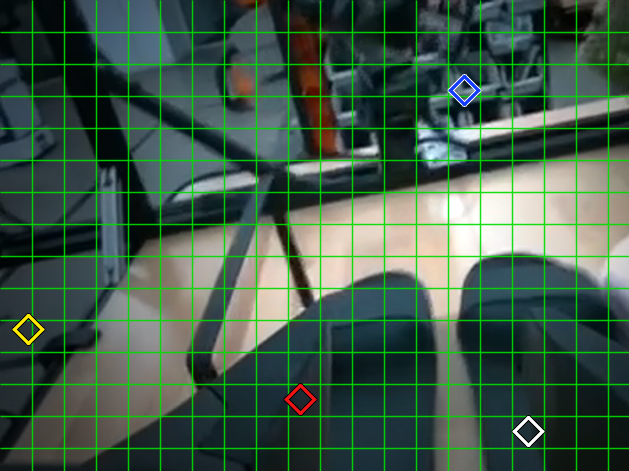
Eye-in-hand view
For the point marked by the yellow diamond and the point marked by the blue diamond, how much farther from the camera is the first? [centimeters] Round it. 60 cm
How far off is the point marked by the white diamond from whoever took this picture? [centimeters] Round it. 32 cm
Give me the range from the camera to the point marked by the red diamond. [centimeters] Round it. 8 cm
